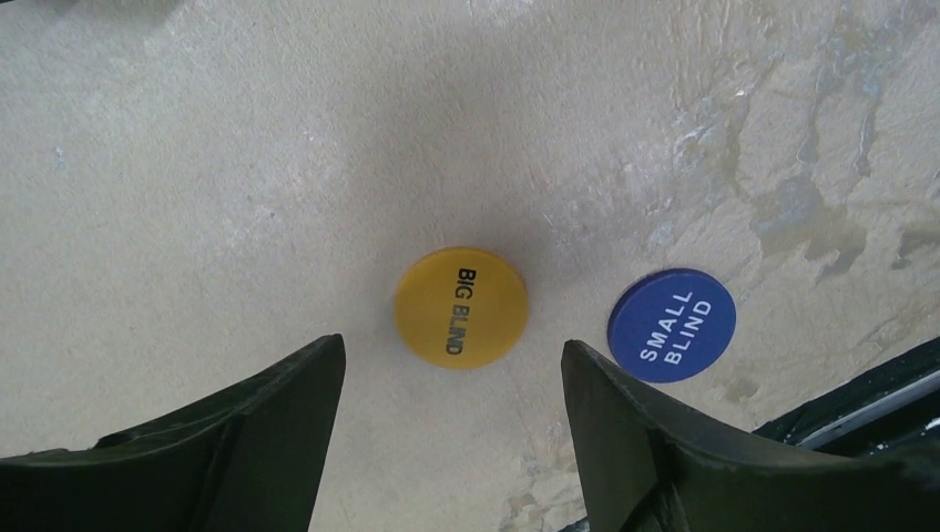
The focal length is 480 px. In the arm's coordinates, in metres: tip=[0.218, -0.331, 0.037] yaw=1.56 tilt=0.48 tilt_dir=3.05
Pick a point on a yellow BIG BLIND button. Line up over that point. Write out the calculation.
Yellow BIG BLIND button: at (461, 299)
Where the gripper would land: (452, 313)
Gap right in the picture ≈ 0.003 m
Gap up in the picture ≈ 0.005 m
Picture right, in the arm's axes = (cos(yaw), sin(yaw)) = (cos(1.56), sin(1.56)) = (0.011, 1.000)
Picture up, in the arm's axes = (-sin(yaw), cos(yaw)) = (-1.000, 0.011)
Move = gap right × picture right + gap up × picture up = 0.003 × (0.011, 1.000) + 0.005 × (-1.000, 0.011) = (-0.005, 0.003) m
New position = tip + move = (0.218, -0.331) + (-0.005, 0.003) = (0.213, -0.328) m
Distance to move = √((-0.005)² + 0.003²) = 0.006 m
Lined up to begin with (within 0.02 m)? 0.006 < 0.02, so yes
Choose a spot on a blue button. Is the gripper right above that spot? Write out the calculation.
Blue button: at (674, 316)
Where the gripper would land: (452, 313)
Gap right in the picture ≈ 0.082 m
Gap up in the picture ≈ -0.003 m
Picture right, in the arm's axes = (cos(yaw), sin(yaw)) = (cos(1.56), sin(1.56)) = (0.011, 1.000)
Picture up, in the arm's axes = (-sin(yaw), cos(yaw)) = (-1.000, 0.011)
Move = gap right × picture right + gap up × picture up = 0.082 × (0.011, 1.000) + (-0.003) × (-1.000, 0.011) = (0.004, 0.082) m
New position = tip + move = (0.218, -0.331) + (0.004, 0.082) = (0.222, -0.249) m
Distance to move = √(0.004² + 0.082²) = 0.082 m
Lined up (within 0.02 m)? 0.082 ≥ 0.02, so no
